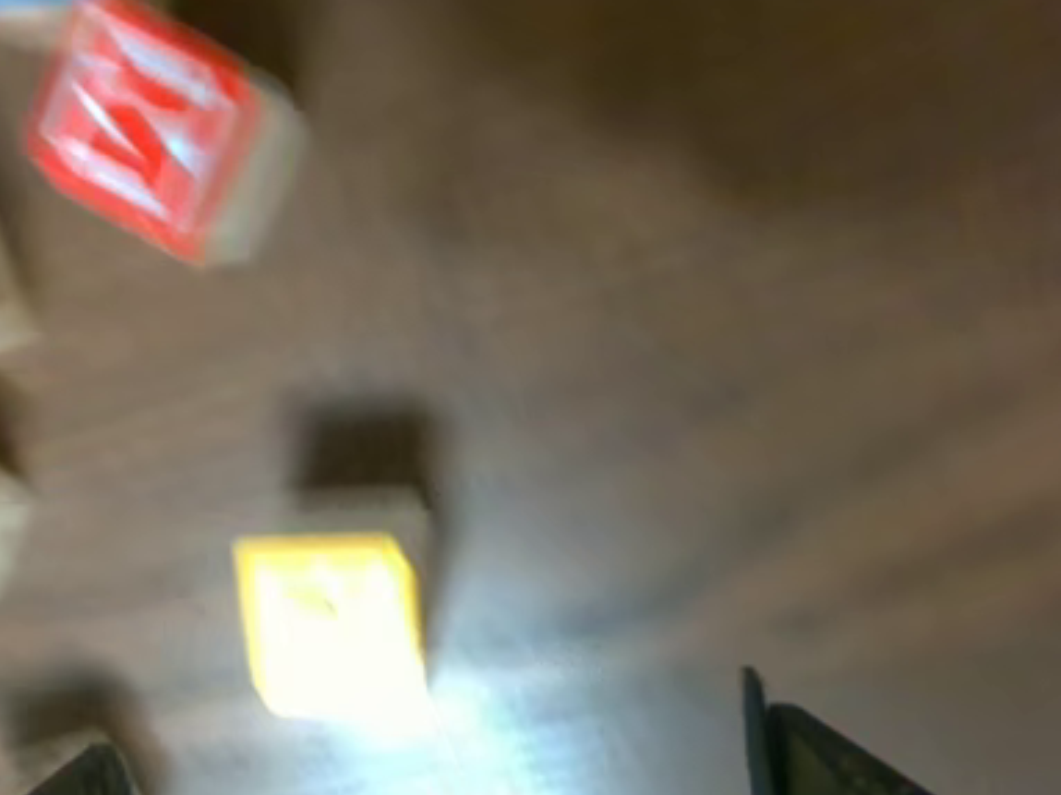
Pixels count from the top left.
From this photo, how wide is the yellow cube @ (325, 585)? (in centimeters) 3.1 centimeters
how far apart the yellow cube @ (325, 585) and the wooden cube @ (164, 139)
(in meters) 0.078 meters
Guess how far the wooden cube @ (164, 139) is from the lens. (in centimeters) 14.3 centimeters
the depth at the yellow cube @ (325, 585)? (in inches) 6.2 inches
